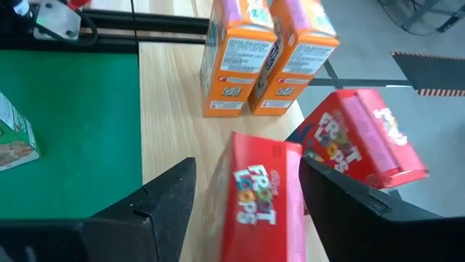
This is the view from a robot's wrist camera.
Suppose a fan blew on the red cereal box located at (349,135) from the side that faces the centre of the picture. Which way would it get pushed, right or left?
Right.

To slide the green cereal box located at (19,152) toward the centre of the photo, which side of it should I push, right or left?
Left.

